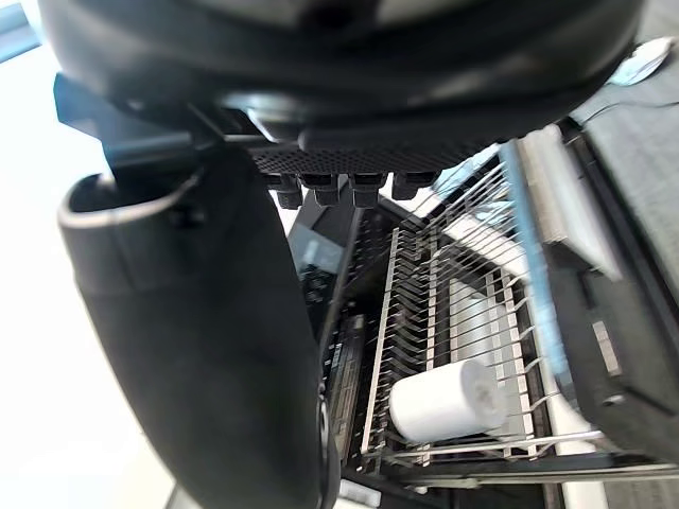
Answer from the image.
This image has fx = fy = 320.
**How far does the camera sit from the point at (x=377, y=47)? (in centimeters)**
4.2 centimeters.

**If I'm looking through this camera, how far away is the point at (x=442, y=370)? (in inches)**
14.5 inches.

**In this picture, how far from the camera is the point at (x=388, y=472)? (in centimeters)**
41.2 centimeters.

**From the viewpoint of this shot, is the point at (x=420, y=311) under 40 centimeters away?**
No.

